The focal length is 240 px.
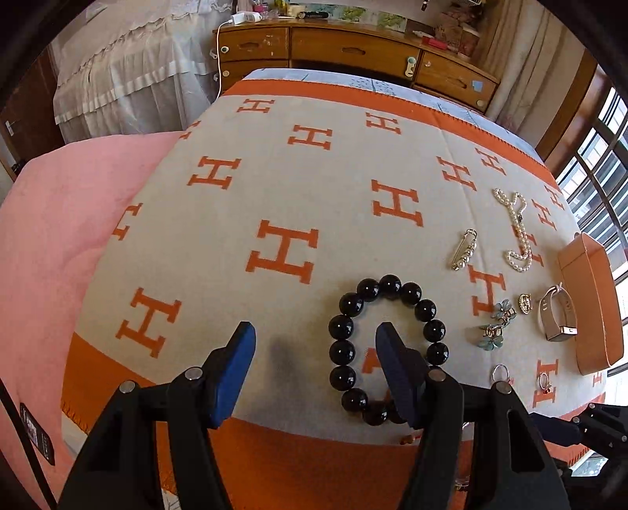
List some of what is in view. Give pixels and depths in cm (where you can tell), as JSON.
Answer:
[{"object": "black bead bracelet", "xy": [342, 352]}, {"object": "orange-and-grey blanket", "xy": [298, 188], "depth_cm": 20.1}]

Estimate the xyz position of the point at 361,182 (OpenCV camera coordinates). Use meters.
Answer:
(0.045, -0.077, 0.209)

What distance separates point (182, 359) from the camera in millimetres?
132

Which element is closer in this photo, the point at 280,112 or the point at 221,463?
the point at 221,463

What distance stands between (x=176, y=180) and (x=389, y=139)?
242mm

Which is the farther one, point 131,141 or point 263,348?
point 131,141

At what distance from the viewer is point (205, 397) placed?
6.7 cm

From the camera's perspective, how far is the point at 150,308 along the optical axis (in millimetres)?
146

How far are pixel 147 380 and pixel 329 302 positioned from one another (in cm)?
13.9

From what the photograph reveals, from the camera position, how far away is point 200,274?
160 mm

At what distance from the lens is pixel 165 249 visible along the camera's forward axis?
168mm

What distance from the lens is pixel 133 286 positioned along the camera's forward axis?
0.15 meters

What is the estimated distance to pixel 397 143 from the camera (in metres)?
0.25

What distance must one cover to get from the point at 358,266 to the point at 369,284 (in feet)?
0.07

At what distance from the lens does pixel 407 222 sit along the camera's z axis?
190 mm

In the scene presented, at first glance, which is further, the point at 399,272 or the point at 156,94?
the point at 156,94

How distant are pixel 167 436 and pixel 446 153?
0.39 meters

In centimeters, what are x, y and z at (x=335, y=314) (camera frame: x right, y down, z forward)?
(1.5, 3.1, 15.2)
